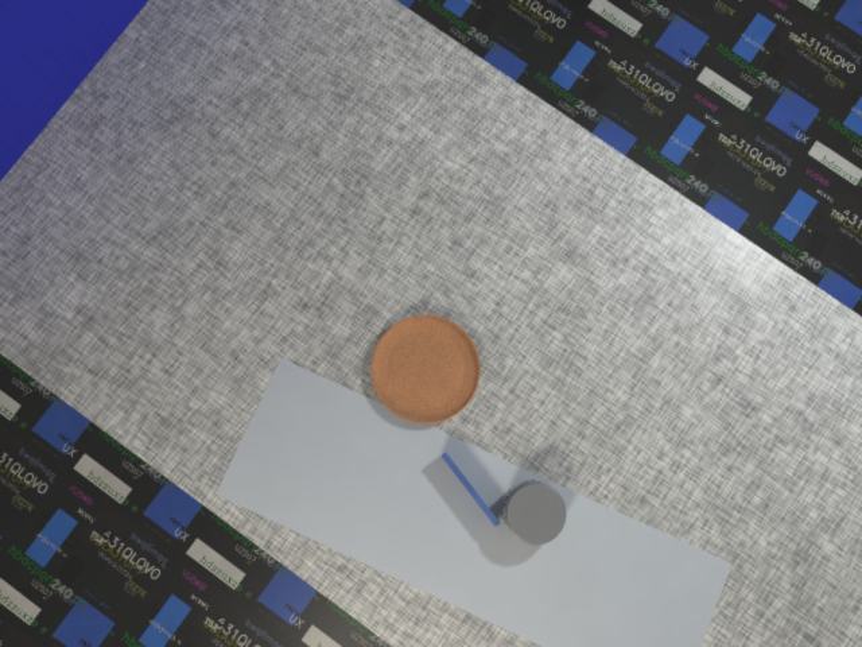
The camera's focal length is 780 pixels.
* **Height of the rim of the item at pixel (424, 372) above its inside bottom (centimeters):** 0.8
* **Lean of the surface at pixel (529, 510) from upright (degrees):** 90
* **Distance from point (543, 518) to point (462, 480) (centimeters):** 12.0
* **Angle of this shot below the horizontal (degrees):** 82
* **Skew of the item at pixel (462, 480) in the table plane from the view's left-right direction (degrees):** 52
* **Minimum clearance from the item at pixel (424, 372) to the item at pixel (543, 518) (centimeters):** 12.8
